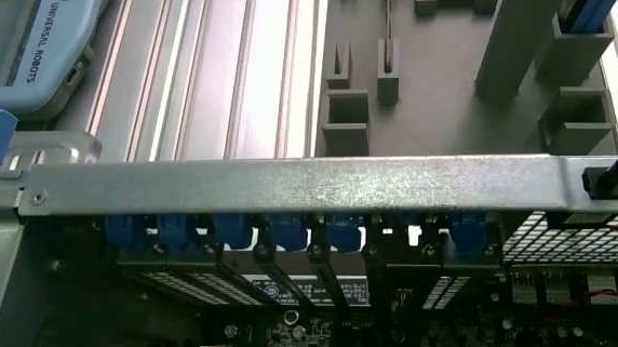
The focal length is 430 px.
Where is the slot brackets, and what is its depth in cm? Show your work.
Position in the image: (303, 234)
Endpoints: (271, 232), (307, 232)
Size in pixels = 307 − 271 = 36 px
Real size ≈ 1.2 cm
Distance = focal length × real size ÷ size in pixels = 430 × 1.2 ÷ 36 = 14.3 cm
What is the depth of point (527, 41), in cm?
26.0
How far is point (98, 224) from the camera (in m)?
0.158
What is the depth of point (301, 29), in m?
0.363
